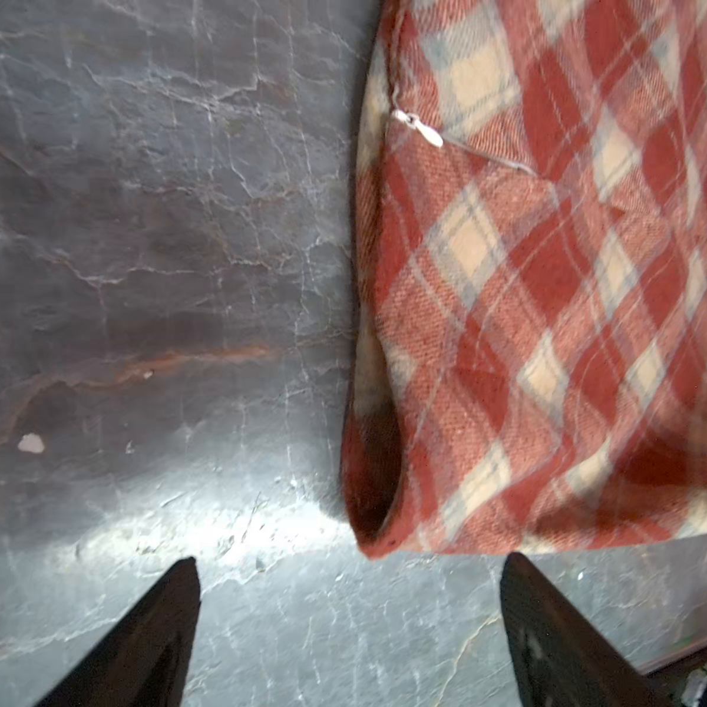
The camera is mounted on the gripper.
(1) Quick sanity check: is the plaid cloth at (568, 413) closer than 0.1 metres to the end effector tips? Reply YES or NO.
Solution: NO
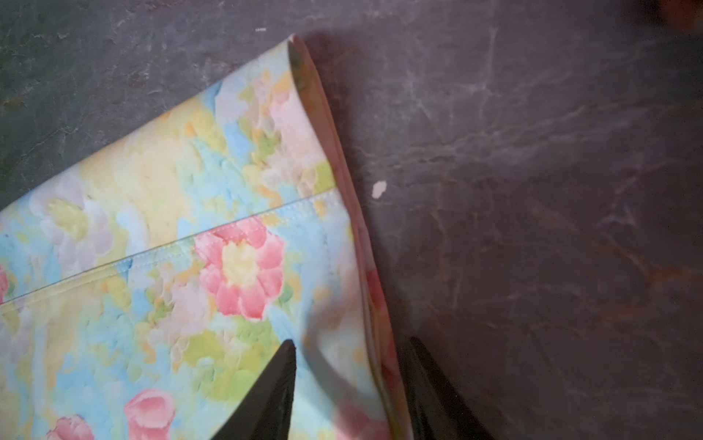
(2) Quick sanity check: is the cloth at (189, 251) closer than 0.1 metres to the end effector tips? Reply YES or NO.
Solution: YES
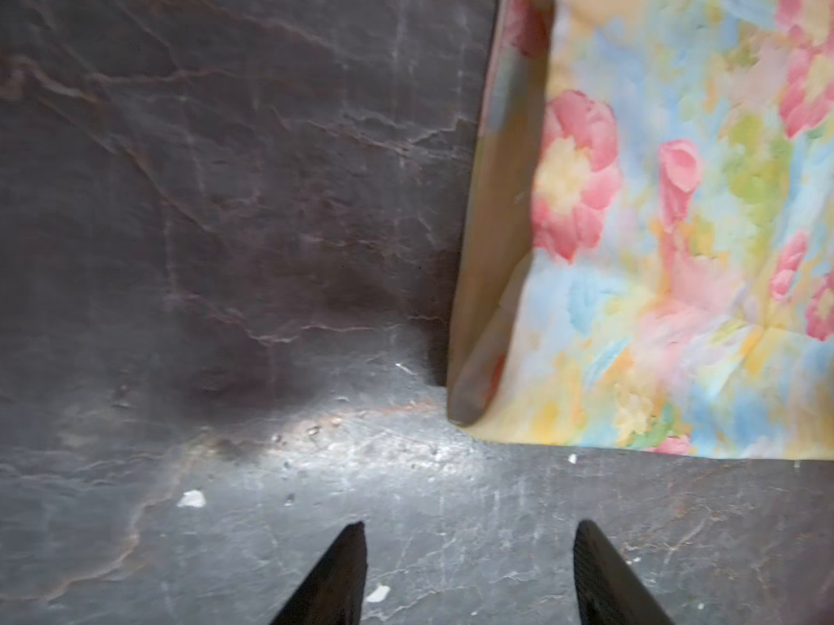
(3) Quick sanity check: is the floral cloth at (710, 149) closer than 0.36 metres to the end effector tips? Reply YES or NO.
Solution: YES
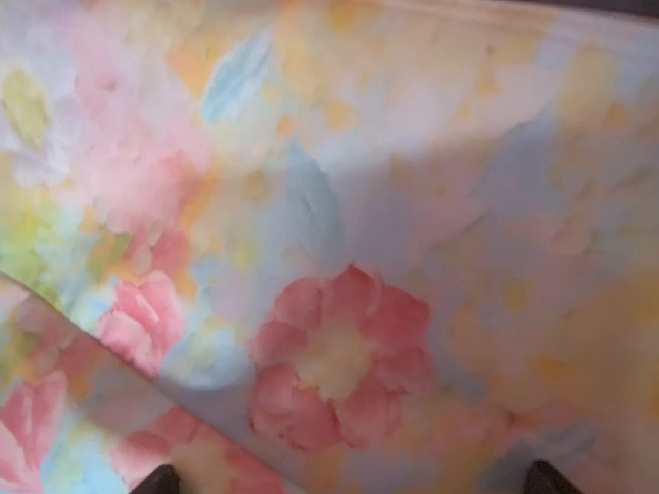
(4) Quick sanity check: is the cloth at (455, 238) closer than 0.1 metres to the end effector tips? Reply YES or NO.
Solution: YES
